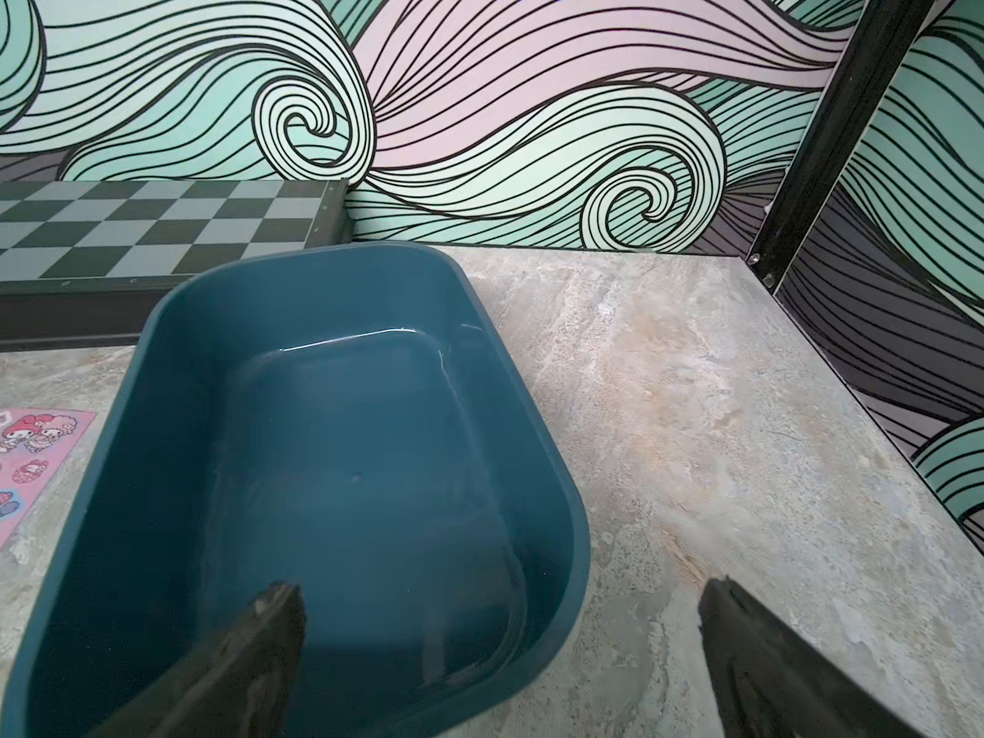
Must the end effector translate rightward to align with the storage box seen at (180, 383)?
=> No.
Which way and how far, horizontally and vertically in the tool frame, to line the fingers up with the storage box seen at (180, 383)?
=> 6.8 in left and 0.9 in down.
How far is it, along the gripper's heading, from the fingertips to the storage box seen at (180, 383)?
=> 5.3 in.
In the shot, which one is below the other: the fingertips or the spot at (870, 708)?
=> The spot at (870, 708).
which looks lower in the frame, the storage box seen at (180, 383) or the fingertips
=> The fingertips.
